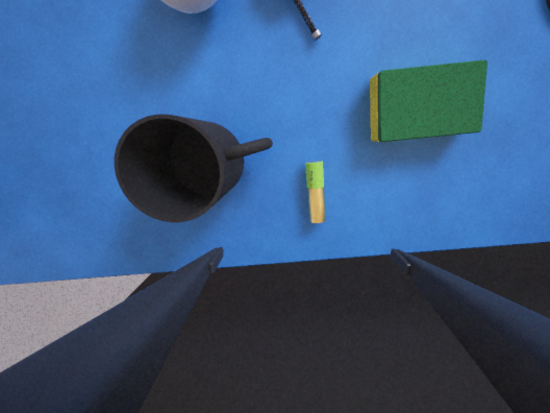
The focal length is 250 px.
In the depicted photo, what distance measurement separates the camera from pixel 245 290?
0.699m

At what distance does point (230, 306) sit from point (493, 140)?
24.22 inches

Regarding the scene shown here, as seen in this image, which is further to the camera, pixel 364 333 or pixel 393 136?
pixel 364 333

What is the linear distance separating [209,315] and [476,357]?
62.9cm

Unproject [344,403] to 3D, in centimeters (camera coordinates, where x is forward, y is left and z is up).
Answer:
(38.4, -10.8, -30.1)

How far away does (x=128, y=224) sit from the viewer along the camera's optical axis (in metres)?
0.294

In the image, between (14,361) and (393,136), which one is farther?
(14,361)

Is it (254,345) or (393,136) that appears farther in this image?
(254,345)

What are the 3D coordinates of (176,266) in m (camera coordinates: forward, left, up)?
(0.306, 0.116, -0.070)

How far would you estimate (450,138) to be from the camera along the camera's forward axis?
24.5cm

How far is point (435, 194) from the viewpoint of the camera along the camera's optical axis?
0.263 metres

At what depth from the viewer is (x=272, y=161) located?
264 mm

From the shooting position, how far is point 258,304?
636 millimetres

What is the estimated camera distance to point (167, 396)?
437 mm

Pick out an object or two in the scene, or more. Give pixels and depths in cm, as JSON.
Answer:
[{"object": "bolt", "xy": [306, 17], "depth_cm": 21.8}, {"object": "sponge", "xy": [427, 101], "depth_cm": 21.1}, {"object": "battery", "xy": [316, 191], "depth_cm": 25.2}, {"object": "mug", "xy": [179, 165], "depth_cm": 26.7}]

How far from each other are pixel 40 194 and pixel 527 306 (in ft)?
2.872

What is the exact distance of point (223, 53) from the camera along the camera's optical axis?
237 mm

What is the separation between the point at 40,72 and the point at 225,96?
0.599 ft
